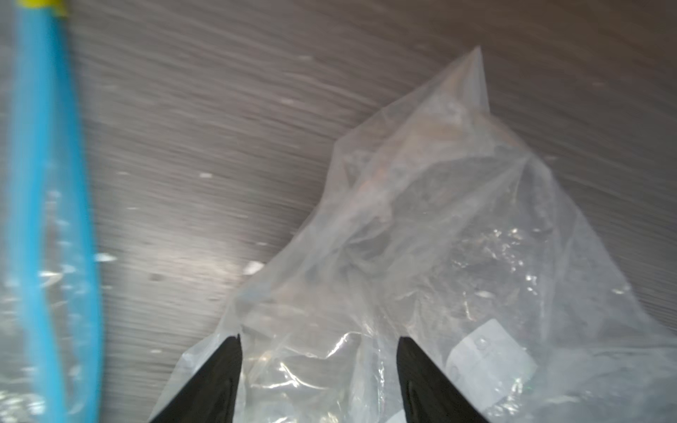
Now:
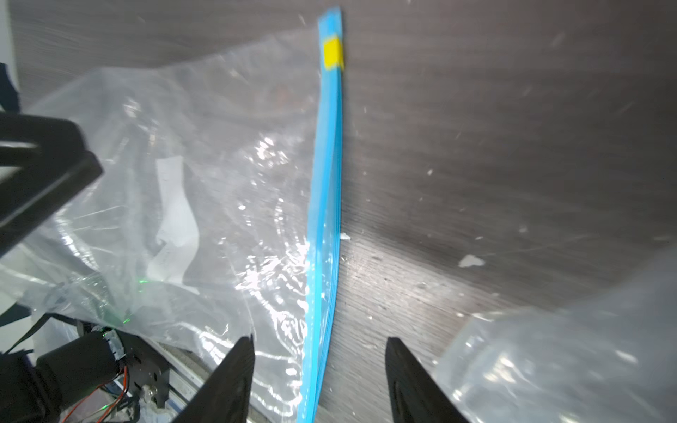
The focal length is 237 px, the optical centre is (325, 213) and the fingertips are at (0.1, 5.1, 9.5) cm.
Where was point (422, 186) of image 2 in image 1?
[200, 191]
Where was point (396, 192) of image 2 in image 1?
[169, 198]
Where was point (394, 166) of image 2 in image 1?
[163, 166]
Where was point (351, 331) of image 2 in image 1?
[132, 374]
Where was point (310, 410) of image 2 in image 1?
out of view
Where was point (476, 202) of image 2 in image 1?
[257, 209]
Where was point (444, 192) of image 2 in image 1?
[224, 198]
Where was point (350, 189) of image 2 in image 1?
[104, 193]
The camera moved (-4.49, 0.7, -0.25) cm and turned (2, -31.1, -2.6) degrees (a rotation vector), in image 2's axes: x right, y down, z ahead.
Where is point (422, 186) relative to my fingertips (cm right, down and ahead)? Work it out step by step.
Same point in image 1: (200, 191)
Lens distortion: small
With the camera's turn undone = (200, 191) rotated by (-2, 31.1, 2.6) degrees = (340, 199)
Parallax in x = 340 - 422 = -82 px
Pixels from centre = 340 - 325 = 15 px
Depth = (focal length × move right - pixels from centre × move ahead) / parallax = (237 × (-4.49) - 15 × (-0.25)) / (-82) = (-1064.13 - (-3.75)) / (-82) = -1060.38 / (-82) = 12.9 cm
Right of the camera = (x - centre x) × depth / focal length = (422 - 325) × 12.9 / 237 = 5.3 cm
Down from the camera = (y - centre y) × depth / focal length = (186 - 213) × 12.9 / 237 = -1.5 cm
Offset = (right, down, depth) - fingertips = (5.3, -1.5, 12.9) - (0.1, 5.1, 9.5) = (5.2, -6.6, 3.4) cm
Between the fingers? no
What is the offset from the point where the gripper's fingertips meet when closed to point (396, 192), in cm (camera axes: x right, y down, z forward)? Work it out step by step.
Same point in image 1: (169, 198)
Lens distortion: small
With the camera's turn undone = (169, 198) rotated by (-2, 31.1, 2.6) degrees = (316, 205)
Parallax in x = 316 - 396 = -80 px
Pixels from centre = 316 - 325 = -9 px
Depth = (focal length × move right - pixels from centre × move ahead) / parallax = (237 × (-4.49) - (-9) × (-0.25)) / (-80) = (-1064.13 - 2.25) / (-80) = -1066.38 / (-80) = 13.3 cm
Right of the camera = (x - centre x) × depth / focal length = (396 - 325) × 13.3 / 237 = 4.0 cm
Down from the camera = (y - centre y) × depth / focal length = (192 - 213) × 13.3 / 237 = -1.2 cm
Offset = (right, down, depth) - fingertips = (4.0, -1.2, 13.3) - (0.1, 5.1, 9.5) = (3.9, -6.3, 3.8) cm
Between the fingers? no
